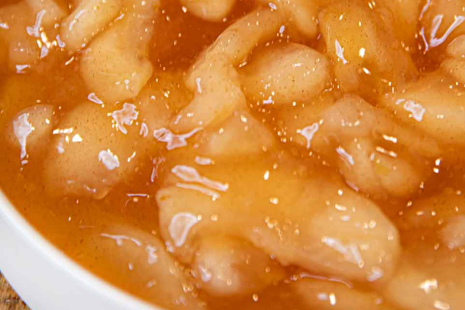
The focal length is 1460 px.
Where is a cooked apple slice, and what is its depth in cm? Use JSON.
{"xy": [280, 216], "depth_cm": 35.8}
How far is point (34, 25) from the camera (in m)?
0.401
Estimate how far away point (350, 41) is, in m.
0.386
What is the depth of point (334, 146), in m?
0.372
